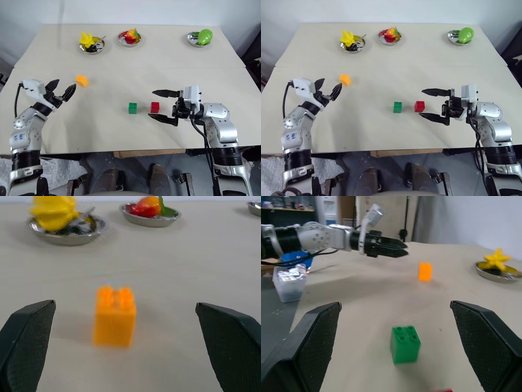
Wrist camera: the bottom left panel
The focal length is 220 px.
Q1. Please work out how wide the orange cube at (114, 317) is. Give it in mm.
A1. 34

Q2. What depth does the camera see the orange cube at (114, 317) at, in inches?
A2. 7.1

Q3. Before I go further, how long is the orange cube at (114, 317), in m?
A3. 0.052

